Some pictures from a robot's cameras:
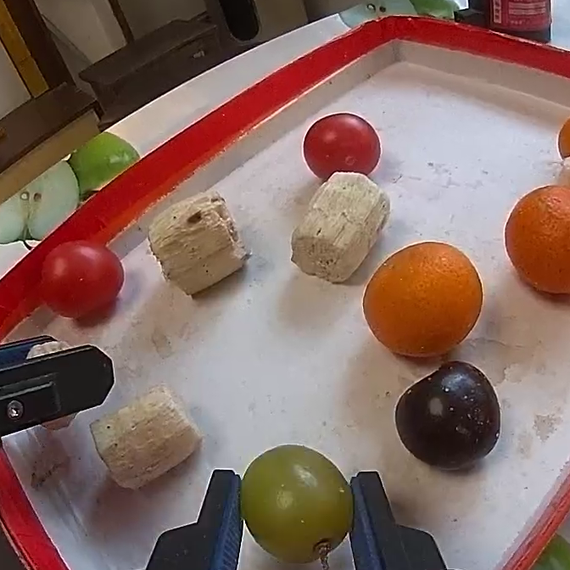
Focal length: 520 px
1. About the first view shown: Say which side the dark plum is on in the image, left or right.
right
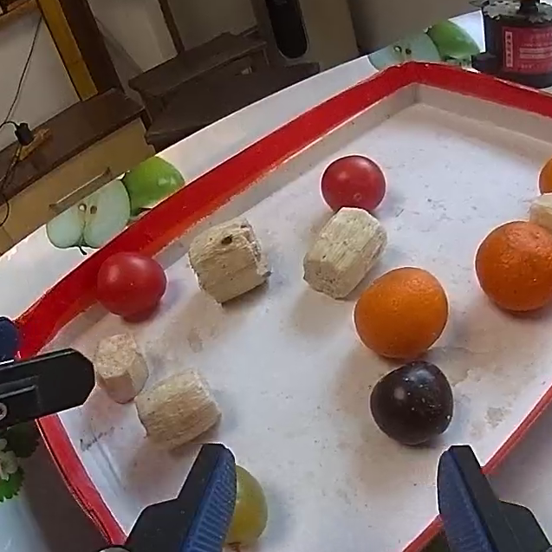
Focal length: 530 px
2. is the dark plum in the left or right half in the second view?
right
